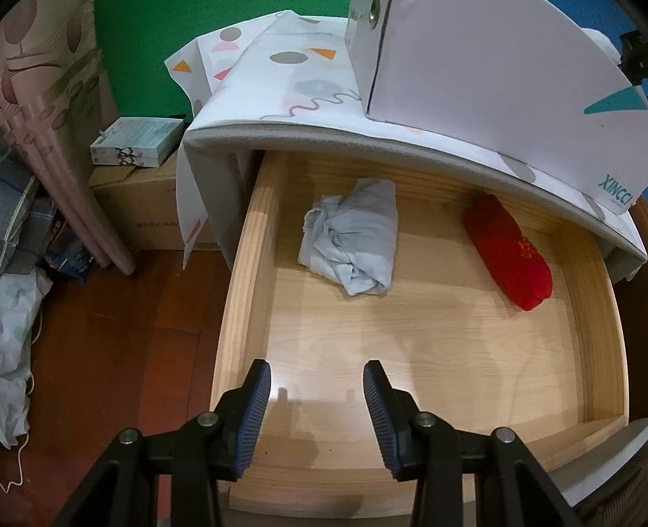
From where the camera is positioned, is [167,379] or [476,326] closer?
[476,326]

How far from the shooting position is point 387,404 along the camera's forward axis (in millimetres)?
81

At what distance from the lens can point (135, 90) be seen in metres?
0.406

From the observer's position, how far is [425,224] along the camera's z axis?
291mm

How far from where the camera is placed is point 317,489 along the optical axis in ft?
0.365

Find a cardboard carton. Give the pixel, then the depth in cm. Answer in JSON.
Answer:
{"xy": [140, 206], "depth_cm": 45.9}

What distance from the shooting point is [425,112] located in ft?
0.441

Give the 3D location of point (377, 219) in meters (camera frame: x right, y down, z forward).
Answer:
(0.046, -0.039, 0.236)

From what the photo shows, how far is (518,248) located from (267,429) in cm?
29.2

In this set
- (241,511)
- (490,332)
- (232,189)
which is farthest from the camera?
(490,332)

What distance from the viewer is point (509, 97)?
11.5 centimetres

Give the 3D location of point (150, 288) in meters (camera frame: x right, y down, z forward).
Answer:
(-0.407, 0.050, 0.555)

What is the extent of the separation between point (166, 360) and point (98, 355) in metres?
0.199

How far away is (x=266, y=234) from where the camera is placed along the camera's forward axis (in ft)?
0.622

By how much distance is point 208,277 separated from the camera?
1.918 ft

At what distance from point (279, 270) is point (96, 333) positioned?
0.582m

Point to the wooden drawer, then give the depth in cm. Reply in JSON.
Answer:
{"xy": [240, 296], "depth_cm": 15.2}

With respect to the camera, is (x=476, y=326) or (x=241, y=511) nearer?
(x=241, y=511)

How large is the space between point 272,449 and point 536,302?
28.6 cm

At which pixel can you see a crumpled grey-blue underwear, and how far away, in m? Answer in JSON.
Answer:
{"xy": [352, 238], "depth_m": 0.231}

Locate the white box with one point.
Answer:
[477, 72]
